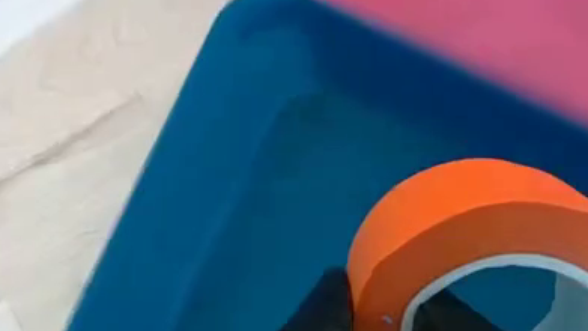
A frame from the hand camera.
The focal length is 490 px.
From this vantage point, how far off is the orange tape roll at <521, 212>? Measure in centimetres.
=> Around 7.7 cm.
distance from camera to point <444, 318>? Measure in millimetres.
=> Looks like 77 mm.
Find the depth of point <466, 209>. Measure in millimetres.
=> 79 mm, roughly.
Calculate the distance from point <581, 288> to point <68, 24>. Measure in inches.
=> Straight line: 8.4 in.
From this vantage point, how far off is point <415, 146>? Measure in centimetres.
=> I'd estimate 19.0 cm.
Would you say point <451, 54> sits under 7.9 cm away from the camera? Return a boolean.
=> False
